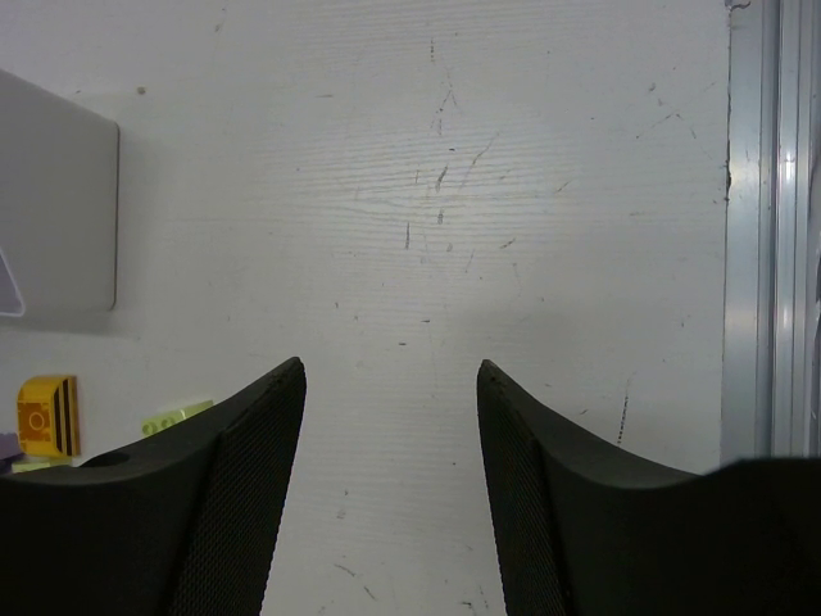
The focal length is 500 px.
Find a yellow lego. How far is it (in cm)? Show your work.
Position in the image: (46, 398)
Edge pixels: (45, 376), (49, 455)
Size in pixels = √((49 − 45)² + (455 − 376)²) = 79 px
Real size ≈ 6.0 cm
Distance = focal length × real size / size in pixels = 500 × 6.0 / 79 = 38.0 cm
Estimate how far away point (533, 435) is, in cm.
8.9
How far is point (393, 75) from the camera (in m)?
0.324
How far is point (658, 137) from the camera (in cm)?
29.1
